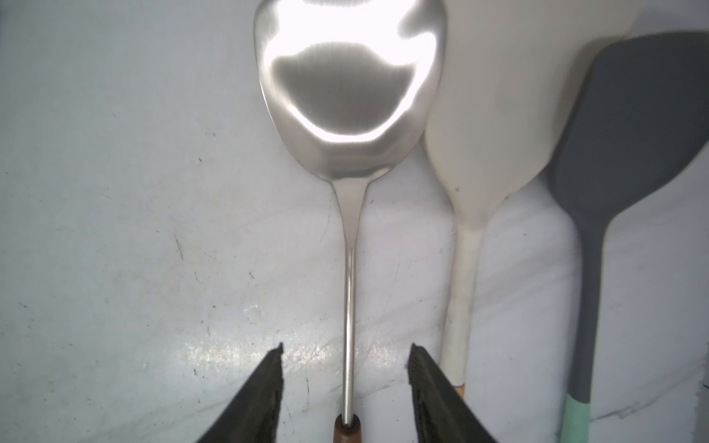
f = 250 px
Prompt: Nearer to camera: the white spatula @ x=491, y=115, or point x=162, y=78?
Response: Should be the white spatula @ x=491, y=115.

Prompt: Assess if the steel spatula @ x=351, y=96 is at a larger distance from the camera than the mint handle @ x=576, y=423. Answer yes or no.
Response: No.

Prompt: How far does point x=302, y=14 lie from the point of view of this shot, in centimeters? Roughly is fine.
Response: It's about 11 centimeters away.

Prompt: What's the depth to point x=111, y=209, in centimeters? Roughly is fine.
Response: It's roughly 17 centimeters from the lens.

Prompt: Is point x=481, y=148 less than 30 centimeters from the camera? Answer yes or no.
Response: Yes.

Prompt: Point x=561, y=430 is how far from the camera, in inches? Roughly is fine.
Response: Its depth is about 7 inches.

